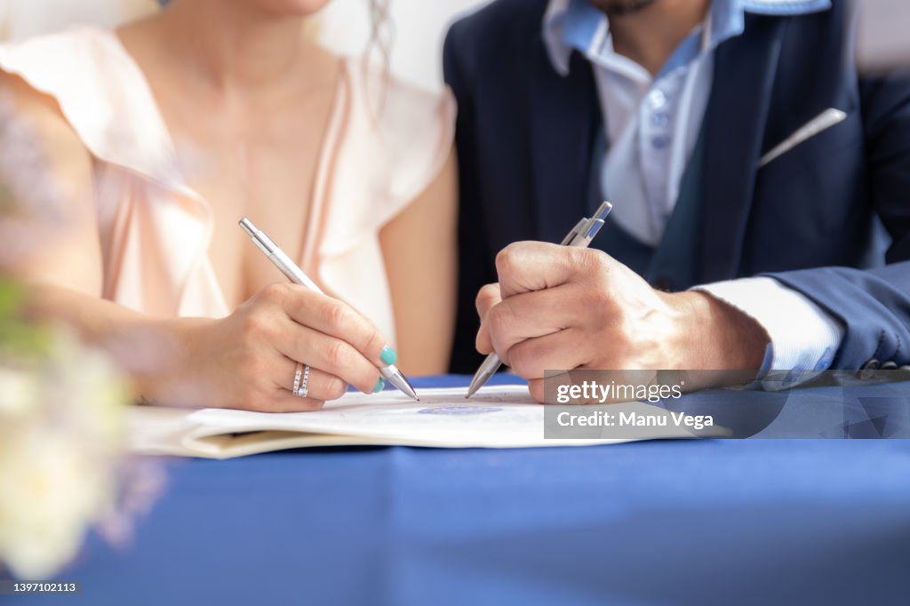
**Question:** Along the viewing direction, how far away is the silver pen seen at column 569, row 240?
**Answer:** 27.2 inches

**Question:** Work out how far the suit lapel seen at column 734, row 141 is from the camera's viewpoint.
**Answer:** 35.7 inches

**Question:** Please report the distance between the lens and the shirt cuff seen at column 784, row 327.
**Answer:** 27.3 inches

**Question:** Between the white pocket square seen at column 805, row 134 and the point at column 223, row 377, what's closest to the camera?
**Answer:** the point at column 223, row 377

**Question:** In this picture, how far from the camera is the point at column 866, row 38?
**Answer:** 35.3 inches

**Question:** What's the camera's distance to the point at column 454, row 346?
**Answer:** 40.3 inches

